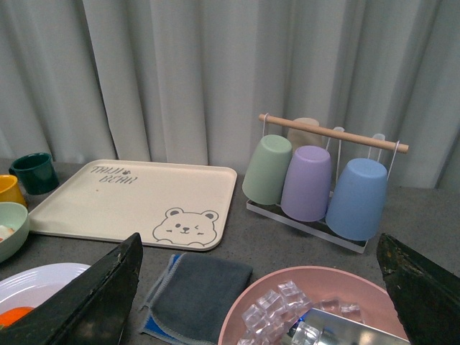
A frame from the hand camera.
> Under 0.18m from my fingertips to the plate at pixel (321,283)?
no
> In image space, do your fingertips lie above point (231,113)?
no
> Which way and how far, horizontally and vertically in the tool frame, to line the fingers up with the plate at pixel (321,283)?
right: 0.096m, then down: 0.200m
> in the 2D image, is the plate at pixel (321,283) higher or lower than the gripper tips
lower
